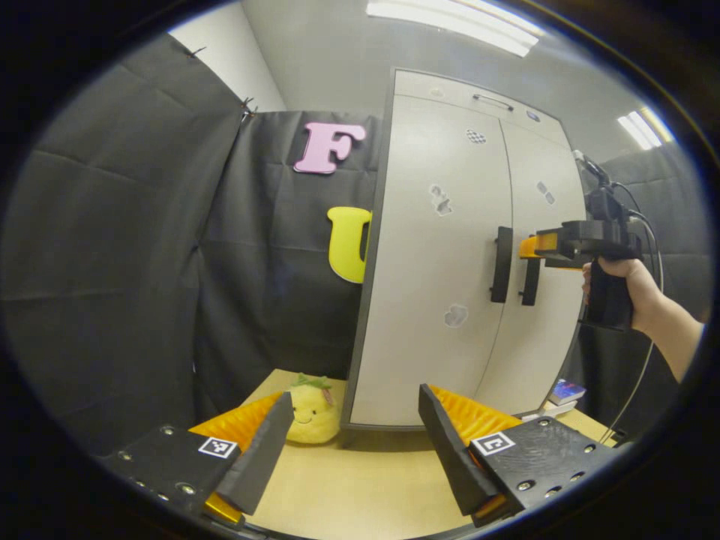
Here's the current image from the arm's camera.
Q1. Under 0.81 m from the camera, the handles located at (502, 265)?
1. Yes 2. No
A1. 1

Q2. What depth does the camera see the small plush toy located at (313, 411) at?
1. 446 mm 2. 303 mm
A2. 1

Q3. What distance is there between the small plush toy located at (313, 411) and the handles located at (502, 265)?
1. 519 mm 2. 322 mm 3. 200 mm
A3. 1

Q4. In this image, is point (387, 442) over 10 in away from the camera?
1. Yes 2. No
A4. 1

